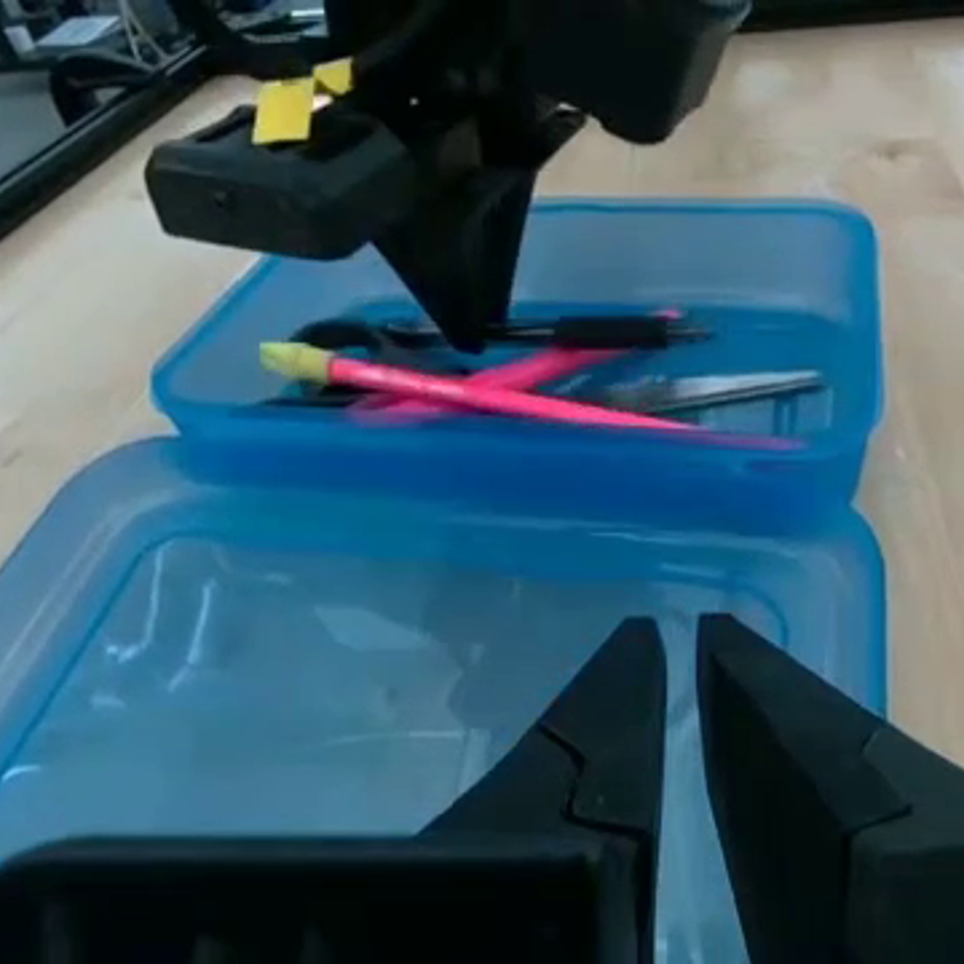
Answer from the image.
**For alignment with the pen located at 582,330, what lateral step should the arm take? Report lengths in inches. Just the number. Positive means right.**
-0.5

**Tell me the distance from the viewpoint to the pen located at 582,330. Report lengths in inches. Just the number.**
12.0

